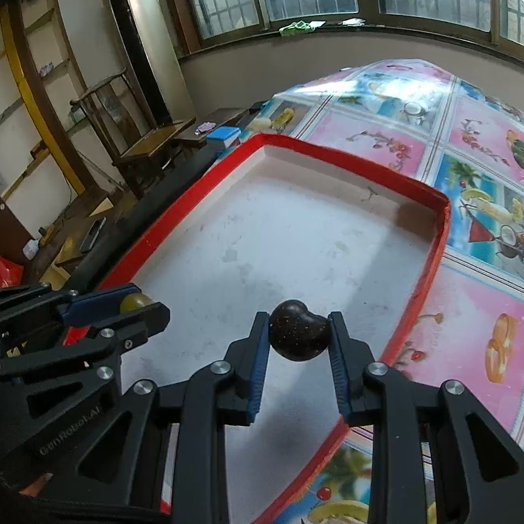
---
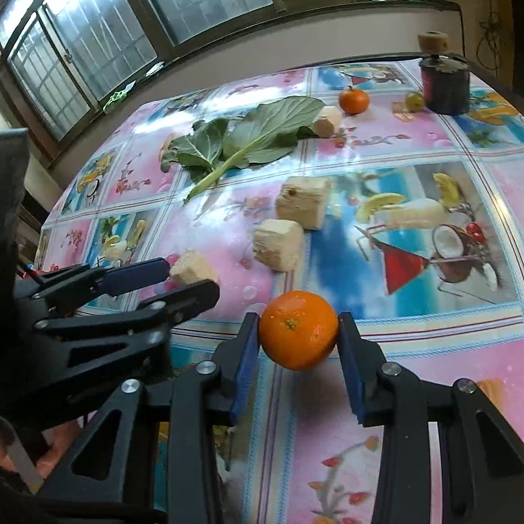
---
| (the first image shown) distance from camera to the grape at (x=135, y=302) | 13 centimeters |
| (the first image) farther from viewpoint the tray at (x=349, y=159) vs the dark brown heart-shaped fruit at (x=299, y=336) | the tray |
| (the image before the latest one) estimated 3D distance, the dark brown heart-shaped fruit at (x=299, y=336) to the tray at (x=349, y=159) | 16 centimeters |
